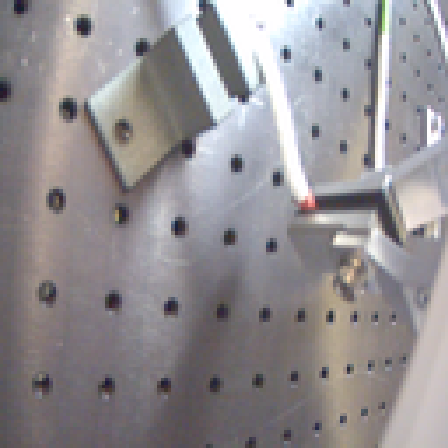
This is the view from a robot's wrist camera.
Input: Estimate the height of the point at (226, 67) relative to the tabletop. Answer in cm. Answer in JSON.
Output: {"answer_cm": 1.9}
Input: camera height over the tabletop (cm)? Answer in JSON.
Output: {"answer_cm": 12.9}
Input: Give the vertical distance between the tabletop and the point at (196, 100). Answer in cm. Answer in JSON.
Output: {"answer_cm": 2.3}
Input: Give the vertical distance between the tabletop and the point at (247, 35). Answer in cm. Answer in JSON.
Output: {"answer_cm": 2.7}
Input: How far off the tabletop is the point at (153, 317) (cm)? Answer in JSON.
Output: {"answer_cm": 0.0}
